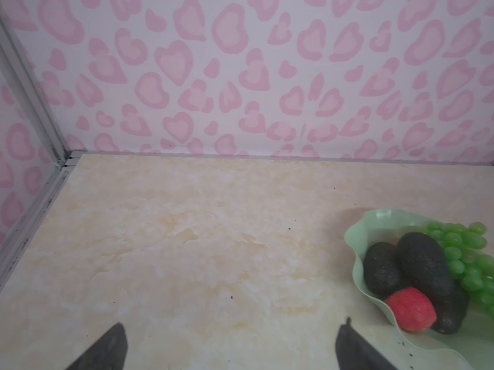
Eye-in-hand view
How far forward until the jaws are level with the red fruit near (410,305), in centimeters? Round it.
16 centimeters forward.
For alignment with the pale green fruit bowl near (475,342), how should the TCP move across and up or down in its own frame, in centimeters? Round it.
The gripper should go 32 centimeters to the right and 19 centimeters down.
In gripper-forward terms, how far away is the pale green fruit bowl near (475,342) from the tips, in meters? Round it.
0.13 meters.
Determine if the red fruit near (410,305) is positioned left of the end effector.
no
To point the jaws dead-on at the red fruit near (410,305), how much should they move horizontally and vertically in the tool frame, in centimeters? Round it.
The alignment correction needed for the red fruit near (410,305) in the gripper's frame is 25 centimeters to the right and 16 centimeters down.
